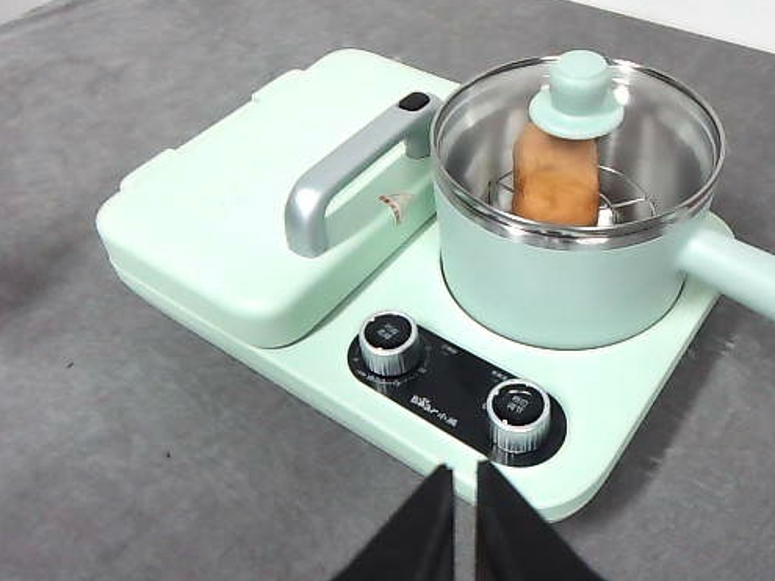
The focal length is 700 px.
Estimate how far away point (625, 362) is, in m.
0.396
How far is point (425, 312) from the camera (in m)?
0.425
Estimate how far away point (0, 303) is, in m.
0.519
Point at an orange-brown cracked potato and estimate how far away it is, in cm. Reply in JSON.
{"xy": [555, 169], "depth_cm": 38.0}
